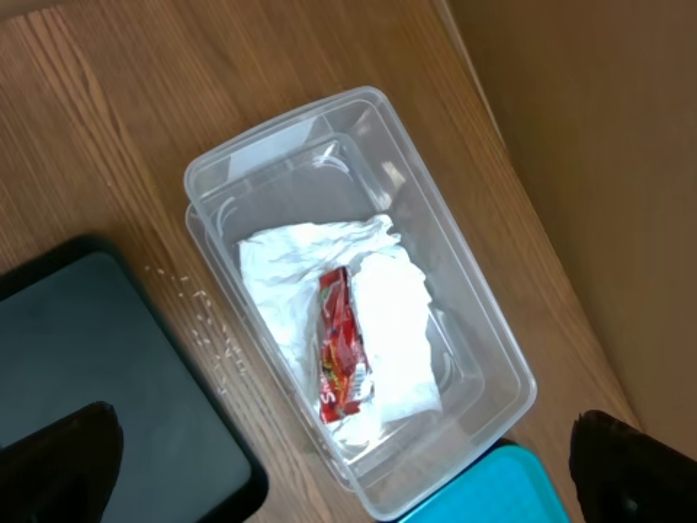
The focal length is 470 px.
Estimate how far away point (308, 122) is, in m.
0.39
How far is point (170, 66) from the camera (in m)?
0.44
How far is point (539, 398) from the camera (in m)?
0.54
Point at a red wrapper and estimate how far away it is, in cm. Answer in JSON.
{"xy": [344, 365], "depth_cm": 41.3}
